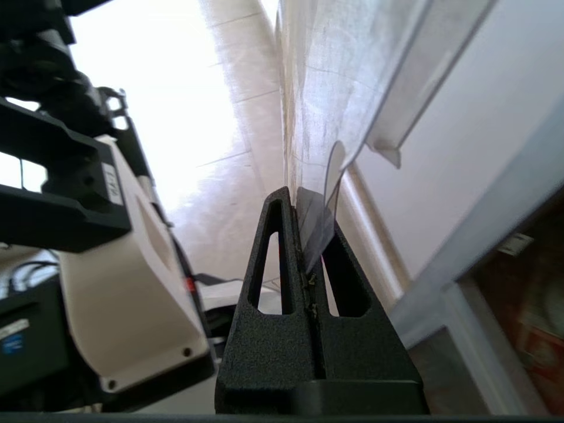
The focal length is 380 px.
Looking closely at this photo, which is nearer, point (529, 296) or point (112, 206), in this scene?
point (112, 206)

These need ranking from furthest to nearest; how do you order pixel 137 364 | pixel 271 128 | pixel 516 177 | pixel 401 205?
pixel 271 128
pixel 401 205
pixel 137 364
pixel 516 177

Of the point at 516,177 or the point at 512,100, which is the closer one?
the point at 516,177

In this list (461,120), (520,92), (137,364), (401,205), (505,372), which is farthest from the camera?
(401,205)

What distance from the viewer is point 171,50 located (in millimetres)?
2061

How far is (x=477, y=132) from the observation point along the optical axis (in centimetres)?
65.2

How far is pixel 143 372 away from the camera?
454mm

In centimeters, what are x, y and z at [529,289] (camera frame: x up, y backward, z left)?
(-8.3, -41.8, -26.3)

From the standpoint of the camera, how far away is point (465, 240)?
36.6 cm

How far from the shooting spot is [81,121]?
1.930 ft

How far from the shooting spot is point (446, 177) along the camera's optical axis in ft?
2.605

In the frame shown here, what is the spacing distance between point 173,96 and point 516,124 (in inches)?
65.30

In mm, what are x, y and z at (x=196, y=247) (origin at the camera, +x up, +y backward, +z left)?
(-140, -1480, 337)

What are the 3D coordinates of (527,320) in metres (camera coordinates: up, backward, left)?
(-0.116, -0.416, -0.261)

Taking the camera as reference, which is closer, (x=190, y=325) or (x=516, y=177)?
(x=516, y=177)

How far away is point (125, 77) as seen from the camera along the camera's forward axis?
1.997 metres

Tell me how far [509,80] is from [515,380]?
40.0 centimetres

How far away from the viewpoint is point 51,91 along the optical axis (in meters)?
0.531

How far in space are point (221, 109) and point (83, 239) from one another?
1.622 m

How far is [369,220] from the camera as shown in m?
1.300

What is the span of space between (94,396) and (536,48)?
69.9 cm

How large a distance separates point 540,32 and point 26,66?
651 millimetres

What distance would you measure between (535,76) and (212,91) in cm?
157.5
